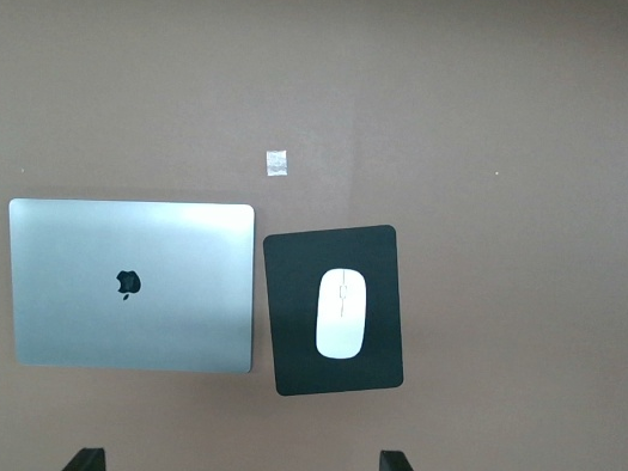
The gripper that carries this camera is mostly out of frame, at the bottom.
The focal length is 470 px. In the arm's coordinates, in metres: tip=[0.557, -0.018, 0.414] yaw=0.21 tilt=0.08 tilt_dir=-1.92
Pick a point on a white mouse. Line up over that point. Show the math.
White mouse: at (342, 301)
Spot straight below the gripper: (279, 283)
Gap right in the image ≈ 0.079 m
Gap up in the image ≈ -0.025 m
Image right, in the arm's axes = (cos(yaw), sin(yaw)) = (cos(0.21), sin(0.21)) = (0.978, 0.208)
Image up, in the arm's axes = (-sin(yaw), cos(yaw)) = (-0.208, 0.978)
Move = gap right * image right + gap up * image up = 0.079 * (0.978, 0.208) + (-0.025) * (-0.208, 0.978) = (0.082, -0.008) m
Goal = tip + move = (0.557, -0.018) + (0.082, -0.008) = (0.639, -0.026) m
Length of the move = sqrt(0.082^2 + (-0.008)^2) = 0.082 m
Already lined up (within 0.02 m)? 0.082 >= 0.02, so no
